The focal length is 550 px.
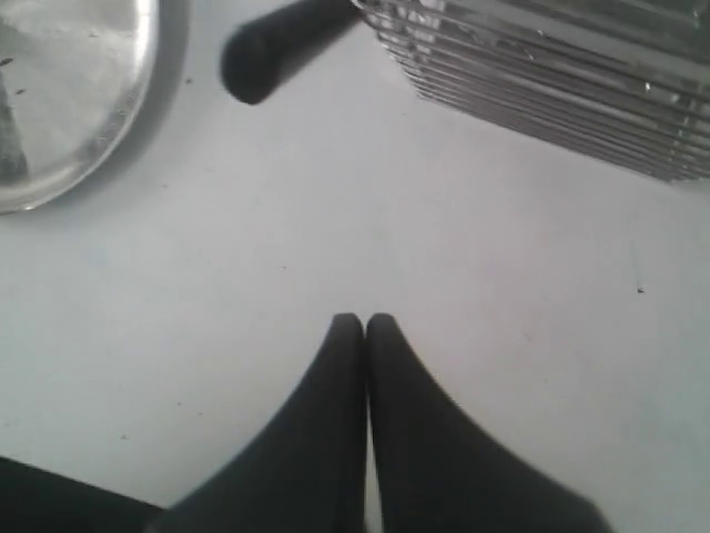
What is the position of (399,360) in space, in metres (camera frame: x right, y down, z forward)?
(0.008, 0.022, 0.097)

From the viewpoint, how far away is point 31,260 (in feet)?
1.216

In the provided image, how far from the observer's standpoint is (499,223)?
33.2 centimetres

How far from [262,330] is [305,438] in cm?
27.9

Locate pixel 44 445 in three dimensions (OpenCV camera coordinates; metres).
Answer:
(-0.206, 0.138, 0.369)

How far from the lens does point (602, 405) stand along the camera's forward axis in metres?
0.318

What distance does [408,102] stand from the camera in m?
0.341

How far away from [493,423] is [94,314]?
263mm

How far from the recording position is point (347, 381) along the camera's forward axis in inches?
3.61

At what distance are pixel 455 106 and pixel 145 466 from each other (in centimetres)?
29.9

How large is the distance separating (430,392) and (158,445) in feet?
1.057

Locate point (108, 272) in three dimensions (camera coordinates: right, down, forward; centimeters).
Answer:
(-16.2, 2.2, 36.3)

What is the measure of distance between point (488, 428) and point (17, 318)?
0.315 metres

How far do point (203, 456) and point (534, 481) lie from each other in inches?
13.00

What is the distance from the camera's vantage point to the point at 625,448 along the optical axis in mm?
316

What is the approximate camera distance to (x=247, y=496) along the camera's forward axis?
6.2 cm

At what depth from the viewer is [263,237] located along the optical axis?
34.9cm

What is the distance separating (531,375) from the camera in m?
0.325
